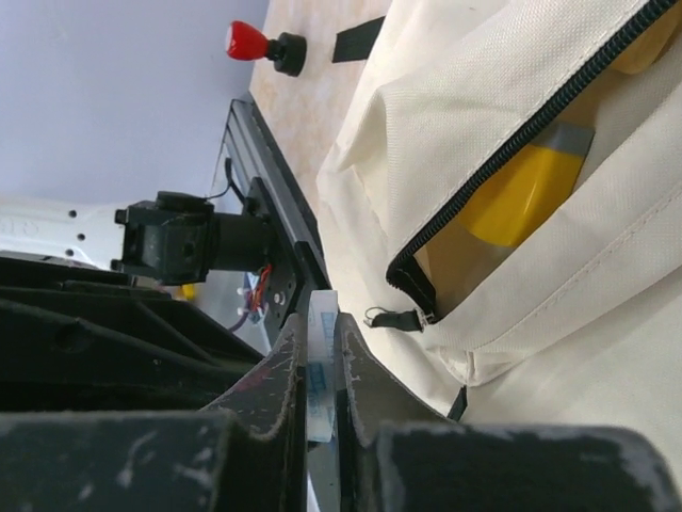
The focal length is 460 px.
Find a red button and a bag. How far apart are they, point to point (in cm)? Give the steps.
Red button: pixel (248, 43), depth ~ 44.9 cm
Bag: pixel (486, 69), depth ~ 14.5 cm
Difference across the image ~ 20.3 cm
Depth difference = 44.9 - 14.5 = 30.4 cm
Straight-line distance = sqrt(difference across the image**2 + depth difference**2) = sqrt(20.3**2 + 30.4**2) = 36.6 cm
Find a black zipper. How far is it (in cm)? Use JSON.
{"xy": [405, 276], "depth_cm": 20.0}
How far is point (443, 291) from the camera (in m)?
0.217
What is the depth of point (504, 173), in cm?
17.9
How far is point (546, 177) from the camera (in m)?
0.169
